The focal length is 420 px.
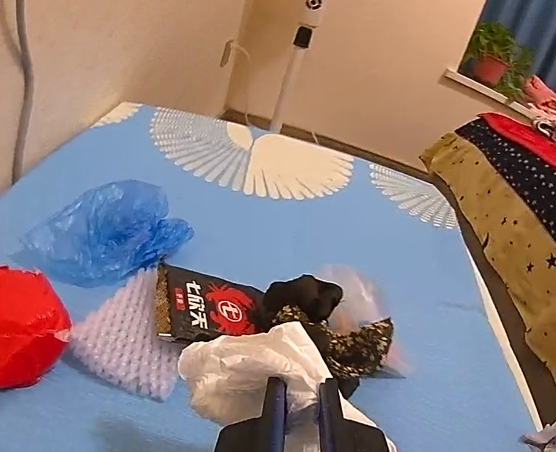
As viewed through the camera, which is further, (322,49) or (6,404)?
(322,49)

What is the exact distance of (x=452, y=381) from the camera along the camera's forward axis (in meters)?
0.270

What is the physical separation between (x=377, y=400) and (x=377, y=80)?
1431mm

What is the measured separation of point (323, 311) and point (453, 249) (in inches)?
9.38

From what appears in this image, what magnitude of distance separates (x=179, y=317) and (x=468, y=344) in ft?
0.754

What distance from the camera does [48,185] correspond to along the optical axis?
0.341m

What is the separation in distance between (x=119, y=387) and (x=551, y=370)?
582 millimetres

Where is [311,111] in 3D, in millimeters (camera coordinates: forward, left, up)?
(1552, -123, 432)

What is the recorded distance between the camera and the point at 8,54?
27.3cm

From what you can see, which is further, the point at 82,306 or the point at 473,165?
the point at 473,165

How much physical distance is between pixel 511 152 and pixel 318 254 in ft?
2.279

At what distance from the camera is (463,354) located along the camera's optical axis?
298 mm

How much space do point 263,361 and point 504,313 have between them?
27.12 inches

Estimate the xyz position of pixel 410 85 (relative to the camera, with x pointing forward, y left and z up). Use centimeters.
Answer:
(148.3, -48.4, 54.1)

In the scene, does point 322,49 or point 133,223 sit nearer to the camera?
point 133,223

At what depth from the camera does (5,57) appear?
0.887ft

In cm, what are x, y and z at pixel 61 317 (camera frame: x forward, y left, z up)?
(20.5, 11.9, -4.6)

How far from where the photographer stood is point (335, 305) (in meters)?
0.257

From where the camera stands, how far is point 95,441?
6.82 inches

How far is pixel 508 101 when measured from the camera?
4.744 feet

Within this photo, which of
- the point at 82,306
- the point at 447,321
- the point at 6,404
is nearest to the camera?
the point at 6,404

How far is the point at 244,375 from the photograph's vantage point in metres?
0.128

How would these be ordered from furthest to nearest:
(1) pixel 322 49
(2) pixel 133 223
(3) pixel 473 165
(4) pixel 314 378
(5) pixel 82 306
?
(1) pixel 322 49
(3) pixel 473 165
(2) pixel 133 223
(5) pixel 82 306
(4) pixel 314 378
